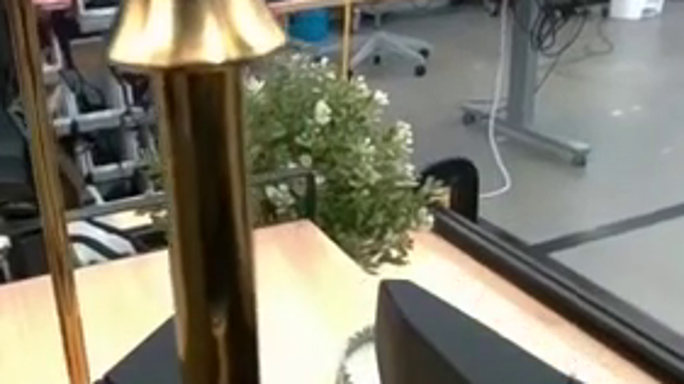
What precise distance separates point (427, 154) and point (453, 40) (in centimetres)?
180.0

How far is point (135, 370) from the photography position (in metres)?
0.075

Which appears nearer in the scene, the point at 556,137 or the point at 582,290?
the point at 582,290

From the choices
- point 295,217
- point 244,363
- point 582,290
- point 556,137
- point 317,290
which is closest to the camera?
point 244,363

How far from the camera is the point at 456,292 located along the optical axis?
67.6cm

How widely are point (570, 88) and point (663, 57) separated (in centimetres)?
79.8

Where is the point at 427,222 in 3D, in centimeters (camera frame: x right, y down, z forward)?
(5.5, 2.0, 54.4)

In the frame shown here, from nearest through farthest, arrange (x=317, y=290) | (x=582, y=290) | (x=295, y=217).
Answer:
1. (x=317, y=290)
2. (x=295, y=217)
3. (x=582, y=290)

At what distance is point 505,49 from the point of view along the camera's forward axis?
332.4 centimetres

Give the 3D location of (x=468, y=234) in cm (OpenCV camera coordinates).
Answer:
(11.2, 3.9, 74.4)

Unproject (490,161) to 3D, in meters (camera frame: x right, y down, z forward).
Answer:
(0.568, -0.121, 3.215)

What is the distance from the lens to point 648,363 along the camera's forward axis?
1.909ft

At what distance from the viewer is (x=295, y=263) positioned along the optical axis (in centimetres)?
42.8

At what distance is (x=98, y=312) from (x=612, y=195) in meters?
2.740

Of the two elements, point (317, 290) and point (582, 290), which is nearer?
point (317, 290)

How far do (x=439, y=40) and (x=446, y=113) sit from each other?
4.231 ft

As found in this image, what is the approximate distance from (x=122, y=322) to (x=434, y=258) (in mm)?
406

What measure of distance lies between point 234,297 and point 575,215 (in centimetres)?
282.3

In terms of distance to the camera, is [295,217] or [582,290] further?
[582,290]

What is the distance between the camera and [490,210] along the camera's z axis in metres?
2.831

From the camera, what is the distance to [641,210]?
9.210 feet

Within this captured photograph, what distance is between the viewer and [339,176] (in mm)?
501

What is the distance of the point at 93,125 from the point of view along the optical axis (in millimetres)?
2225
